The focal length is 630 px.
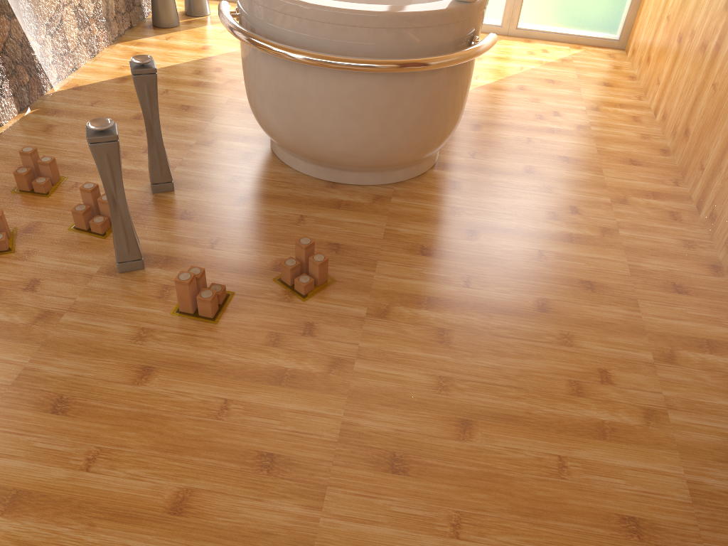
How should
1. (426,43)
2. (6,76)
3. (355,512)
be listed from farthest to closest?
(6,76) → (426,43) → (355,512)

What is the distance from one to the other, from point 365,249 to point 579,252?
0.74 meters

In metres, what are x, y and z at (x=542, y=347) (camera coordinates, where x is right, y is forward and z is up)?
(0.51, 1.81, -0.21)

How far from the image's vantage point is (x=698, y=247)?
7.35 feet

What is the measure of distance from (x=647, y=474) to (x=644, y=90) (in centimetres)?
241

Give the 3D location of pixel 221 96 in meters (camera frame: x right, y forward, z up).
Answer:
(-0.66, 2.91, 0.82)

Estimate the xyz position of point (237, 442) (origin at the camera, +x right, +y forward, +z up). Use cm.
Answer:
(-30, 150, -40)

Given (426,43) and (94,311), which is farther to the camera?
(426,43)

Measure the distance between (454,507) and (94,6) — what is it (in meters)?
2.86

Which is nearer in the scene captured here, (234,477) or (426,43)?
(234,477)

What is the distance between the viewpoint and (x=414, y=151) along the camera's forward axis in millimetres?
2251

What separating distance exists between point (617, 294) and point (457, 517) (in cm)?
98

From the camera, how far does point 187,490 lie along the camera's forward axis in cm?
139

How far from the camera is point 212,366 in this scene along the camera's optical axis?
1670 mm

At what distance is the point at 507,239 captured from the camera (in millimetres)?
2198

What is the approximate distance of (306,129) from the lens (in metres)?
2.15

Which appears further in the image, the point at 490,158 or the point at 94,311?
the point at 490,158

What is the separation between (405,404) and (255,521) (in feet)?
1.56

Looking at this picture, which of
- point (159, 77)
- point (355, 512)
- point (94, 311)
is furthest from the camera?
point (159, 77)

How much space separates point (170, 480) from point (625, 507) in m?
1.03

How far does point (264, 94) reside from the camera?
7.10 feet

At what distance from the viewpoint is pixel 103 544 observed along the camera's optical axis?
1289mm

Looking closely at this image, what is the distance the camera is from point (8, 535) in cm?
129
